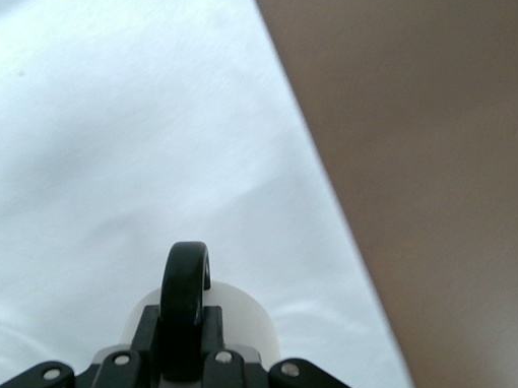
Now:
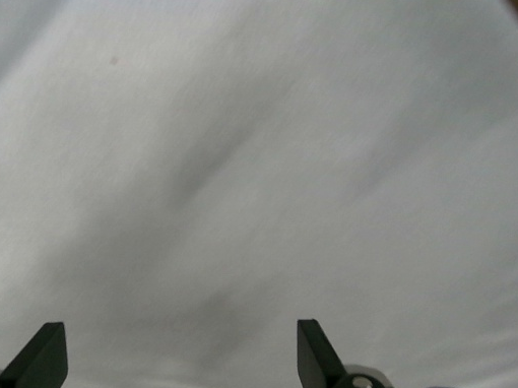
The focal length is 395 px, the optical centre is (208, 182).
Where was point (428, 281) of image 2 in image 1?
hidden
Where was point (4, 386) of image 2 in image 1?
on the gripper
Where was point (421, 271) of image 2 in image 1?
hidden
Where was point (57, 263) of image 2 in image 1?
out of view
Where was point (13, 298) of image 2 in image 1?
out of view
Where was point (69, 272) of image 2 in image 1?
out of view
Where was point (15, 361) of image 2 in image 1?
on the gripper
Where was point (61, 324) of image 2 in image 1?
on the gripper
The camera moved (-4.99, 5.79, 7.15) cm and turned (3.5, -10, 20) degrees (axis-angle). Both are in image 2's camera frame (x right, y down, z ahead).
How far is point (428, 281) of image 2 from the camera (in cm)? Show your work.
Same point in image 1: hidden, so can't triangulate
Depth: about 23.1 cm
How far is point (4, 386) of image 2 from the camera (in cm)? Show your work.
Same point in image 1: it moves with the camera, so can't triangulate
Depth: about 11.2 cm
